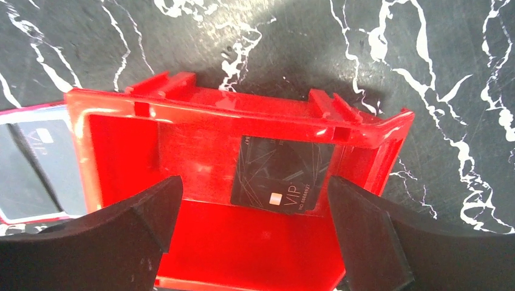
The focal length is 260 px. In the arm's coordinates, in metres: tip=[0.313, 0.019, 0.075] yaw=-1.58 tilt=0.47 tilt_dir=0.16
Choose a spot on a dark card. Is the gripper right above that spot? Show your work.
Dark card: at (281, 169)
Spot straight below the gripper: (252, 142)
Offset right in the picture ~ 0.022 m
Offset up in the picture ~ -0.022 m
Picture right, in the arm's axes = (cos(yaw), sin(yaw)) = (cos(-1.58), sin(-1.58)) = (-0.009, -1.000)
Picture up, in the arm's axes = (-sin(yaw), cos(yaw)) = (1.000, -0.009)
Move = offset right * picture right + offset up * picture up = 0.022 * (-0.009, -1.000) + (-0.022) * (1.000, -0.009) = (-0.022, -0.022) m
Target = tip + move = (0.313, 0.019) + (-0.022, -0.022) = (0.291, -0.003) m
Distance to move = sqrt((-0.022)**2 + (-0.022)**2) = 0.031 m
Lined up (within 0.02 m)? 0.031 >= 0.02, so no
